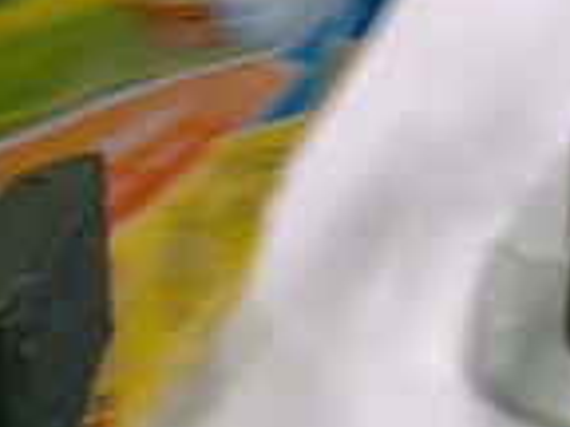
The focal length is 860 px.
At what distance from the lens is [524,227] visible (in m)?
0.323

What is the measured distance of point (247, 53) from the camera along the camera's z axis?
151 millimetres

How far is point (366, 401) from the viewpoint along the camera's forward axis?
10.30 inches

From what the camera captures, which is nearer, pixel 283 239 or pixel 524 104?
pixel 283 239

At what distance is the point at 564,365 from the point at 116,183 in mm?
190

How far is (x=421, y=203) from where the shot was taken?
1.033 feet

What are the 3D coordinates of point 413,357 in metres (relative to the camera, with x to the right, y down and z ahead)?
(0.041, 0.046, 0.275)

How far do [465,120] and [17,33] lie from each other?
0.256 meters

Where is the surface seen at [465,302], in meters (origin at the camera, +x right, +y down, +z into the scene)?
(0.061, 0.030, 0.294)

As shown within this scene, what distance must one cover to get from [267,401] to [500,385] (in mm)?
77

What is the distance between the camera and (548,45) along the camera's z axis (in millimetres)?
391

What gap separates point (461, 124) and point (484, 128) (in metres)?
0.010

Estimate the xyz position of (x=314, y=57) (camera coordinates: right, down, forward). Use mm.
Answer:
(6, -30, 166)

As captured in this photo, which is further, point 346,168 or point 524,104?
point 524,104

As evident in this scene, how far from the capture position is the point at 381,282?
0.289m

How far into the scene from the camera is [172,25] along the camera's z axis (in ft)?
0.440

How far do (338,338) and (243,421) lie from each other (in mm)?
43

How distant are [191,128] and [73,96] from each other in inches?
1.20

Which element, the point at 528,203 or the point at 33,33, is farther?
the point at 528,203

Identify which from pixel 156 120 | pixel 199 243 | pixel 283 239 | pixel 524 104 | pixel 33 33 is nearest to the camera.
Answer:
pixel 33 33

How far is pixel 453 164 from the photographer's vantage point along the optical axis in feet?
1.088

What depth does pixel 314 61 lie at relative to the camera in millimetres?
167

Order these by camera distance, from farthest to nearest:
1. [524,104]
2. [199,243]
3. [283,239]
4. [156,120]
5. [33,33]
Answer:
[524,104] > [283,239] > [199,243] > [156,120] > [33,33]
